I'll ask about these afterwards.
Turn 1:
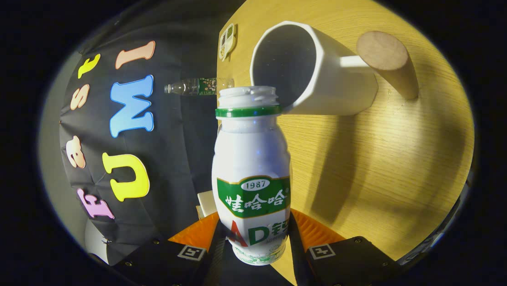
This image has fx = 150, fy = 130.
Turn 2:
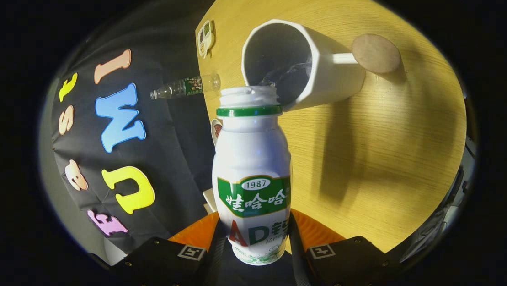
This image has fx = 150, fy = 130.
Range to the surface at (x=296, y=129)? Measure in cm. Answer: 24.1
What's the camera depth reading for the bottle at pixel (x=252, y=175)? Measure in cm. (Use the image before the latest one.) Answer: 8.0
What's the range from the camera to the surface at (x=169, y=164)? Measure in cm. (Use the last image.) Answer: 68.0
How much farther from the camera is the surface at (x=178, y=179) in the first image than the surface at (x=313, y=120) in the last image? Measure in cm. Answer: 50.1
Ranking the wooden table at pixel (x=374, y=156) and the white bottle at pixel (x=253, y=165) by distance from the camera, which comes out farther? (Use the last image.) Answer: wooden table
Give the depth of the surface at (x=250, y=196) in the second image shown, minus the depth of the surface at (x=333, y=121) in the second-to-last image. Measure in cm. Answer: -9.0
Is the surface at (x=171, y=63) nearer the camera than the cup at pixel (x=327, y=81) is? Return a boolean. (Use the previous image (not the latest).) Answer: False
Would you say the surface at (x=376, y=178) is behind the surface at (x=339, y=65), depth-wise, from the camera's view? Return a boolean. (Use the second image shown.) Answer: True
